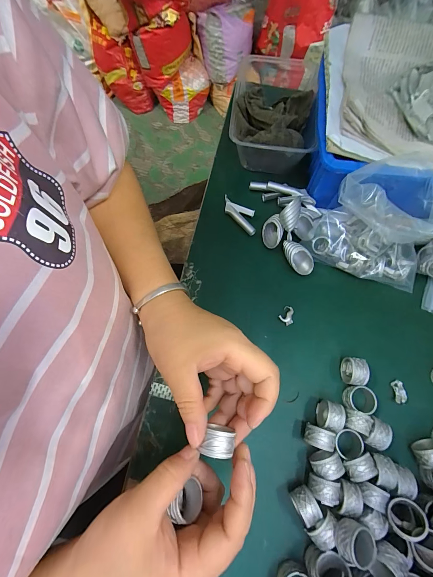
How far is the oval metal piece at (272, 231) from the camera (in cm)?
32.9
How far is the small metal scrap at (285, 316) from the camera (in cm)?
30.6
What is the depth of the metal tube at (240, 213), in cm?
34.5
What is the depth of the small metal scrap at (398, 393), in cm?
28.0
